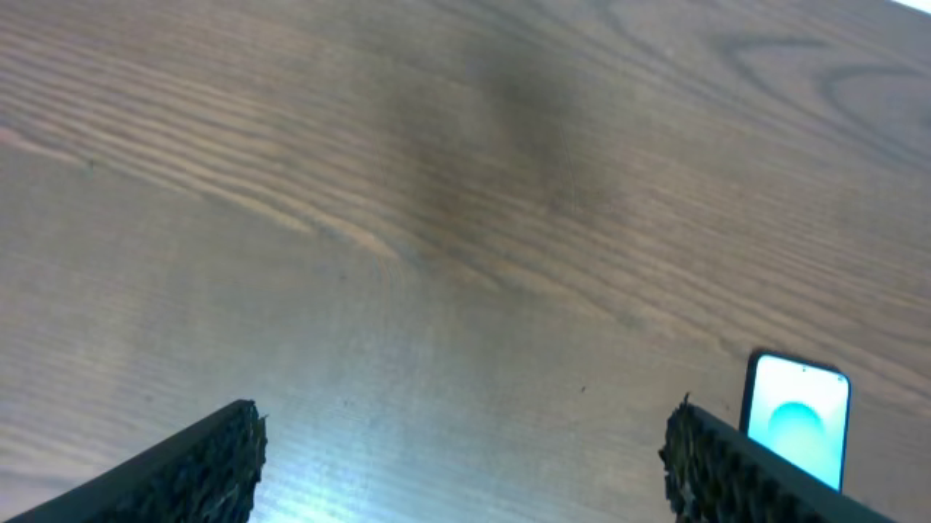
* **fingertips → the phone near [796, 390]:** 0.345 metres
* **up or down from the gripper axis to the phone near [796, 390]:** down
